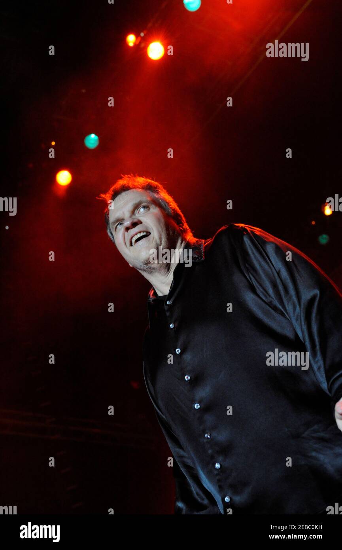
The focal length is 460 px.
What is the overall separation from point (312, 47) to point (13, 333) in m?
2.82

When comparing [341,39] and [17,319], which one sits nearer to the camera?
[341,39]

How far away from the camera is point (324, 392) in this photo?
157 cm

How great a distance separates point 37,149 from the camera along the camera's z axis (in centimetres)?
337

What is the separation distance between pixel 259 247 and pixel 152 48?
198 centimetres

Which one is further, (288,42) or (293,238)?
(293,238)

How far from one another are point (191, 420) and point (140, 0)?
253cm

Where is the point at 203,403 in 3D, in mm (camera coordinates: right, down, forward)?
(117, 467, 1692)

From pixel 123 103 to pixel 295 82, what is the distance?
1.15 m

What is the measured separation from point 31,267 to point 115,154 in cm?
103

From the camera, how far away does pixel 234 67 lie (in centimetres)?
305

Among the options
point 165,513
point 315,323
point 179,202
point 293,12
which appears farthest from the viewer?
point 165,513

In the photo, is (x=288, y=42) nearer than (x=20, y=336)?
Yes

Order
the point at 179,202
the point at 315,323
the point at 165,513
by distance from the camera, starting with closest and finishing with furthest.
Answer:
the point at 315,323, the point at 179,202, the point at 165,513

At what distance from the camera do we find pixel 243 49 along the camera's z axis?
2980 millimetres

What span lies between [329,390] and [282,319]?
0.95 feet

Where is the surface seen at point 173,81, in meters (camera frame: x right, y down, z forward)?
(0.02, -1.31, 3.13)

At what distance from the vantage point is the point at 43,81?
3162 mm

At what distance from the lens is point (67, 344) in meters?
3.72

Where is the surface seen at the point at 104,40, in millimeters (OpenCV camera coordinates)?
(-438, -1537, 3049)

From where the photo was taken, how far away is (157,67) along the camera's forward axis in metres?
3.11

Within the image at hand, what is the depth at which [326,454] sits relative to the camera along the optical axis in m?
1.48

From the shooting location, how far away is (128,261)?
2.08 meters
